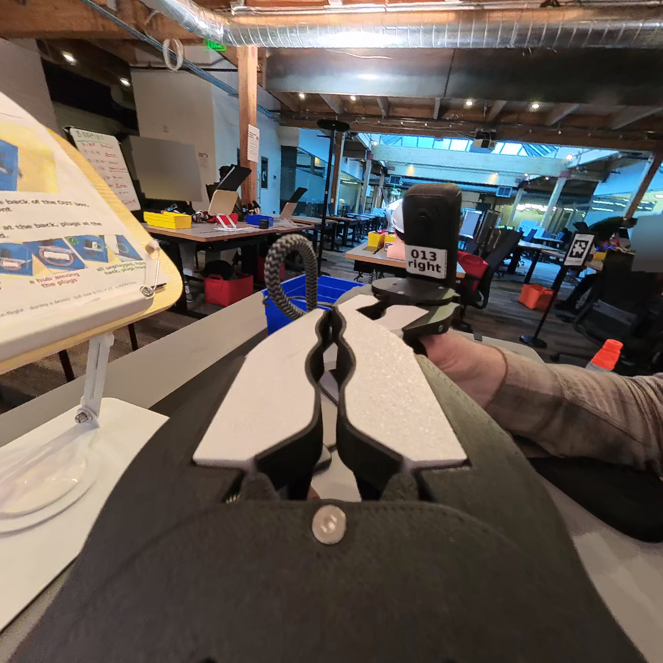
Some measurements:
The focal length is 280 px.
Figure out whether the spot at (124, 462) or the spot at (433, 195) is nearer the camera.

The spot at (433, 195)

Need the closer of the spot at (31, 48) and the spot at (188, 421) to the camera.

The spot at (188, 421)

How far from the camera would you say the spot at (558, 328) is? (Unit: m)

Roughly 3.345 m

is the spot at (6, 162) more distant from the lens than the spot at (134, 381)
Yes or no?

No

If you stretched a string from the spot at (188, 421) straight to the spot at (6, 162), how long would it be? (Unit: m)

Roughly 0.333 m

